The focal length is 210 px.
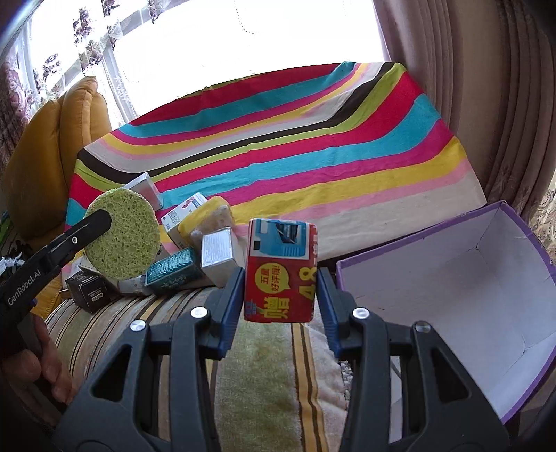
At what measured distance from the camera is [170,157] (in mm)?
534

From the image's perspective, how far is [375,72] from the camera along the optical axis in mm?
397

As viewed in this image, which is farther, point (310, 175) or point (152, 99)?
point (152, 99)

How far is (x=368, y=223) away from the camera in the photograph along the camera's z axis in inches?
9.25

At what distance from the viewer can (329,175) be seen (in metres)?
0.32

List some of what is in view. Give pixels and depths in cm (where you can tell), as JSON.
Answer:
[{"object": "open purple box", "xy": [452, 278]}, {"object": "silver box", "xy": [217, 255], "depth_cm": 19.2}, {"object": "yellow cushion", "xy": [52, 139]}]

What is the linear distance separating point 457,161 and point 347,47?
0.55 meters

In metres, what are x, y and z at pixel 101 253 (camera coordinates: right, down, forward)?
(-0.138, 0.029, 0.119)

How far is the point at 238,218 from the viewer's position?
0.28 meters

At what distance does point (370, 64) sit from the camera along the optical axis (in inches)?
16.70

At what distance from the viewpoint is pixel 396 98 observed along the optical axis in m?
0.35

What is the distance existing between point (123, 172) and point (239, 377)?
0.61m

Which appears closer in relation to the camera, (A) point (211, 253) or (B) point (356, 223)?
(A) point (211, 253)

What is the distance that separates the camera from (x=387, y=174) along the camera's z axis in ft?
0.96

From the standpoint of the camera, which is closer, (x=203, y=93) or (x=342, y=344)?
(x=342, y=344)

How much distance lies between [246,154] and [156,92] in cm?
54.0

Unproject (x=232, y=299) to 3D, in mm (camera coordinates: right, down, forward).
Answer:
(-21, 36, 87)

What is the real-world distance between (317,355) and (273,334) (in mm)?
36
